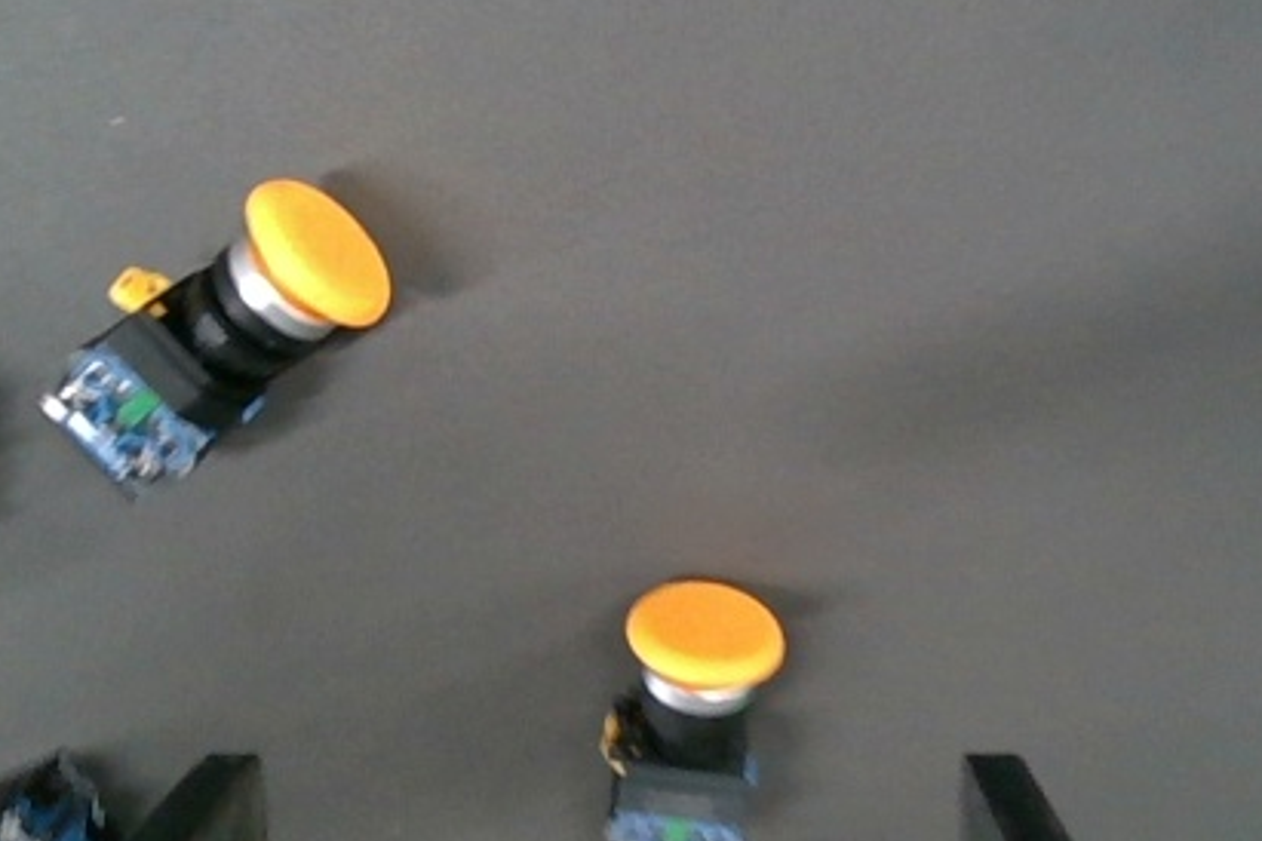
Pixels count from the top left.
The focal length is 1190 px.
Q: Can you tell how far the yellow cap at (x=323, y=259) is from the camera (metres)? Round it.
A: I'd estimate 0.26 metres.
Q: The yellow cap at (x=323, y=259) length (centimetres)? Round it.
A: Probably 4 centimetres.
